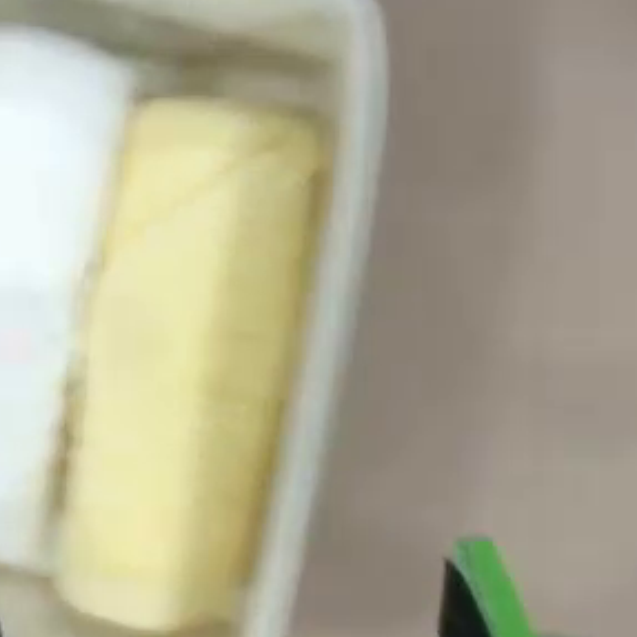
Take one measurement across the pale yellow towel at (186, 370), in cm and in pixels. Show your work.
True size ~ 21.1 cm
Endpoints: (138, 629), (236, 103)
Size in pixels = sqrt((236 - 138)**2 + (629 - 103)**2) = 535 px
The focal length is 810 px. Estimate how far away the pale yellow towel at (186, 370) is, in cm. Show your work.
Depth = focal length * true size / size in pixels = 810 * 21.1 / 535 = 31.9 cm
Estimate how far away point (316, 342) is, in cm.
23.5
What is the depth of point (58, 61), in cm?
28.2
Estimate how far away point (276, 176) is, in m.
0.29
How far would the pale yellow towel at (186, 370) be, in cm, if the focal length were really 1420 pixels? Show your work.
Depth = focal length * true size / size in pixels = 1420 * 21.1 / 535 = 56.0 cm
